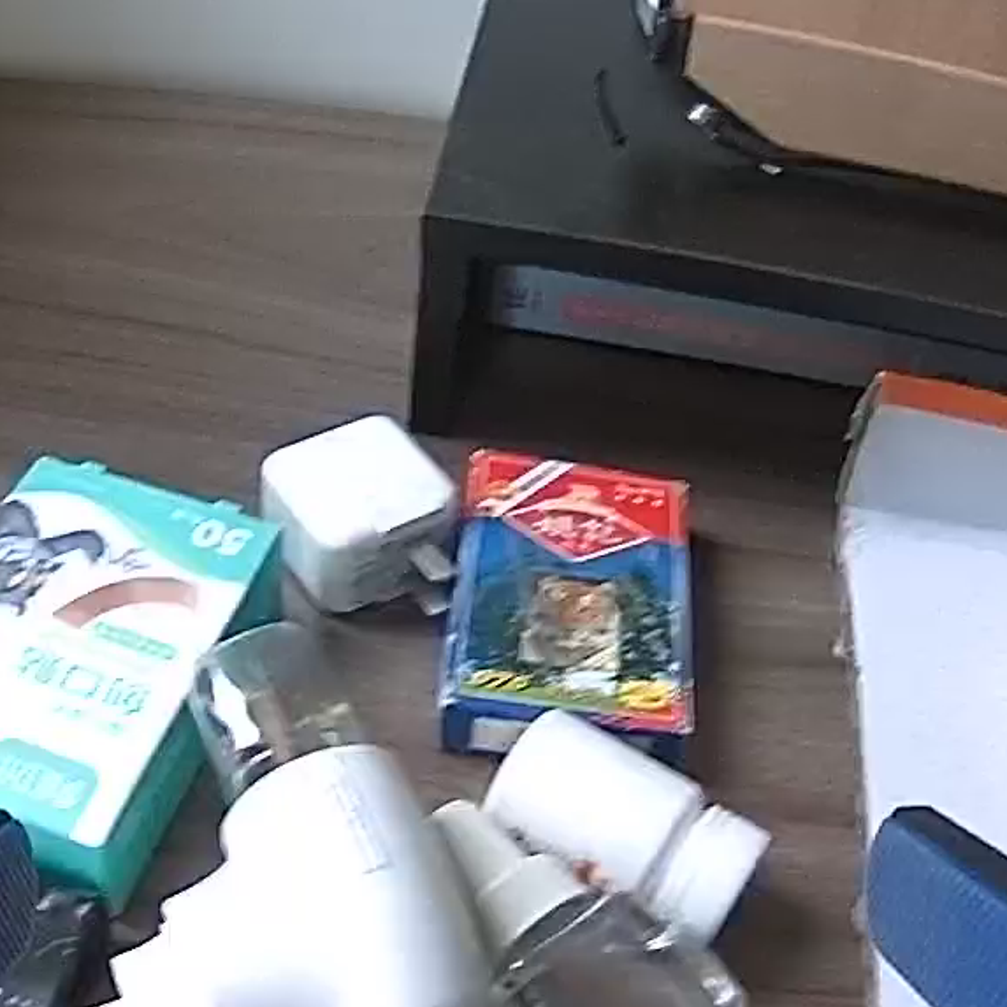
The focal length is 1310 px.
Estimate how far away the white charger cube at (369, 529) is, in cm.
35.3
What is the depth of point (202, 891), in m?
0.235
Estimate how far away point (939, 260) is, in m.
0.354
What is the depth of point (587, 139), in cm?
38.1
